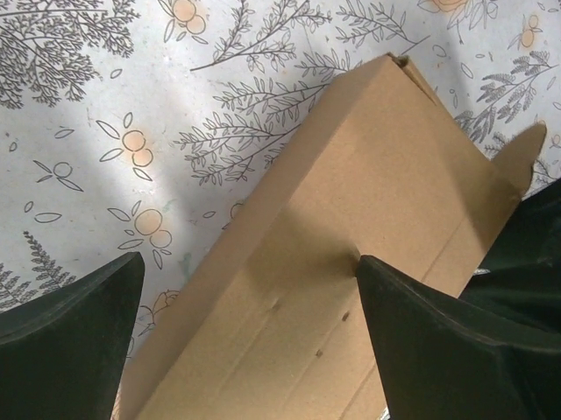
From the viewpoint of this photo, the point at (17, 239) is 0.147 metres away.
The distance from the camera to the point at (326, 329) is 0.152 metres.
The range from the camera to the point at (150, 283) is 0.173 metres.
From the lens, the point at (438, 347) is about 0.087 metres away.
Seen from the camera, the point at (526, 341) lies at a depth of 0.067 metres.
